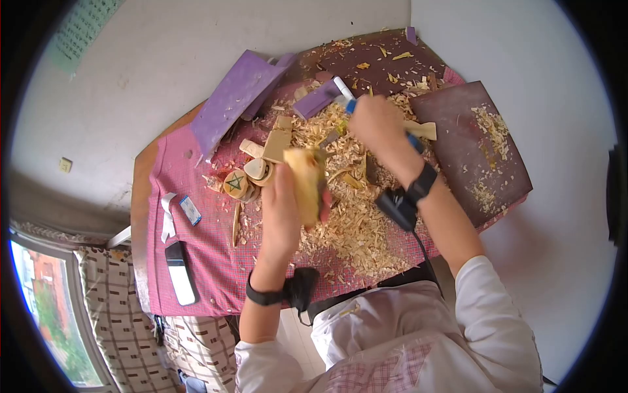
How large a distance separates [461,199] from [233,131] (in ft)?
1.588

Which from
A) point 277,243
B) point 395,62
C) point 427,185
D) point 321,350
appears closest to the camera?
point 277,243

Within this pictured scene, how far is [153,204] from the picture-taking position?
0.447 m

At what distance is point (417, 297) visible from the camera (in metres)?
0.358

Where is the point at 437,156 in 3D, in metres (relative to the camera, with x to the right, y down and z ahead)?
(0.220, -0.069, 0.313)

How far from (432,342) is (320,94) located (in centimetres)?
46.9

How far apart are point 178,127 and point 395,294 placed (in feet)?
2.555

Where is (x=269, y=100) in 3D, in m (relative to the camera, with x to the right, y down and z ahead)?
(-0.111, -0.224, 0.431)

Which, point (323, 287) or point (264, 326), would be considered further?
point (323, 287)

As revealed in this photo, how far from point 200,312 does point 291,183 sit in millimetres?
378

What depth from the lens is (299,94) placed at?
40.6 centimetres

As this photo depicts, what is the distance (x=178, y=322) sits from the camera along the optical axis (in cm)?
72.1

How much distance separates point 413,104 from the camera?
1.075 feet

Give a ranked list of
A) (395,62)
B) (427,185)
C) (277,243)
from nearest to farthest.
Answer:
(277,243)
(427,185)
(395,62)

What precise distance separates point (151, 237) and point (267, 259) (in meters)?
0.468

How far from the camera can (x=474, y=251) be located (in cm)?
22.3

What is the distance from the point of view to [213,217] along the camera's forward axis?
0.387 m

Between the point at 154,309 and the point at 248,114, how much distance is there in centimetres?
59.9

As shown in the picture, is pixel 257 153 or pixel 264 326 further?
pixel 257 153

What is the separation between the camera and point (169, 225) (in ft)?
1.332

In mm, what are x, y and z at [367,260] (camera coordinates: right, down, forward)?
(81, 104, 302)

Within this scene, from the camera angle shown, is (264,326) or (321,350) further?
(321,350)

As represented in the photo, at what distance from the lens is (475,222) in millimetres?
275
